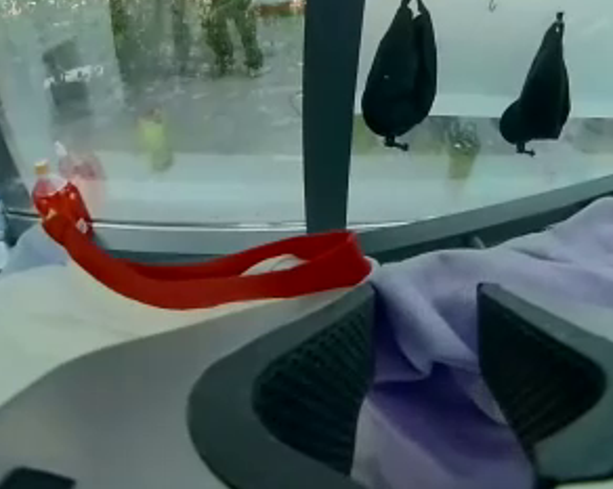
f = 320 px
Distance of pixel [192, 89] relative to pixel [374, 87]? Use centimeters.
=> roughly 32.2 cm
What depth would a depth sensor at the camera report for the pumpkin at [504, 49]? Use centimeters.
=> not in frame
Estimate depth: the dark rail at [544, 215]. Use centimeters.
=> roughly 18.3 cm
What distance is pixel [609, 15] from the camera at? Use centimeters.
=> roughly 31.5 cm
